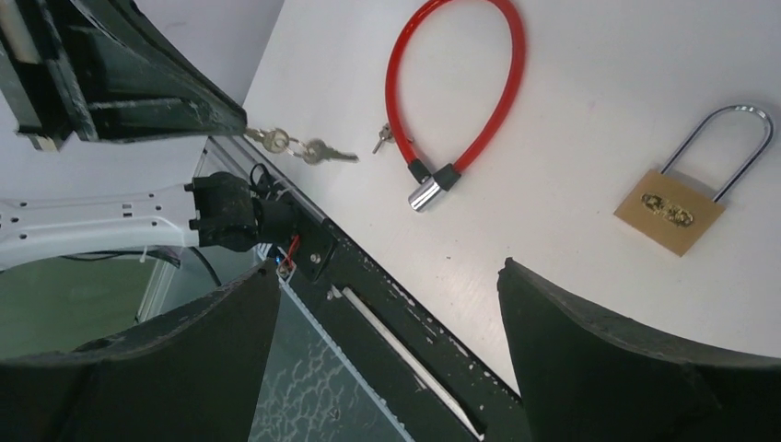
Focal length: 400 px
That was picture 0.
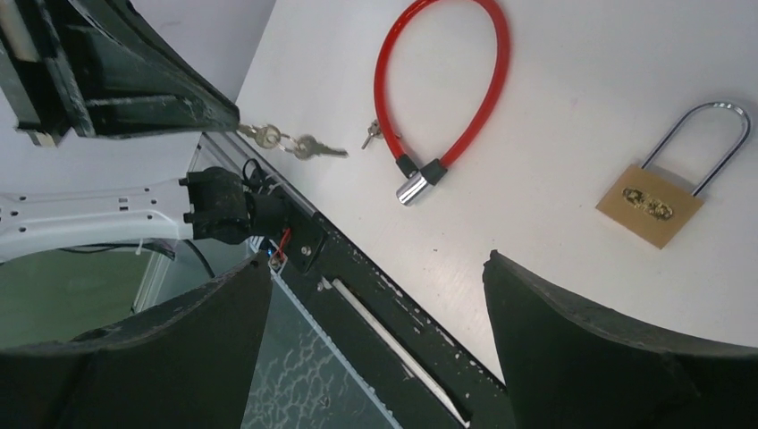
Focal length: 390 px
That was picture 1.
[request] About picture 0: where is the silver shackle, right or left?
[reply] right
